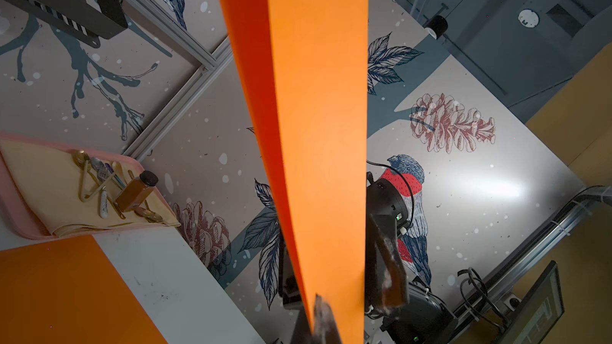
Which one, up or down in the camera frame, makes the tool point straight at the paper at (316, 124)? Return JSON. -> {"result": "up"}
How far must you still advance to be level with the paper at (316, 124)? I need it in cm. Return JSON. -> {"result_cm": 1.1}
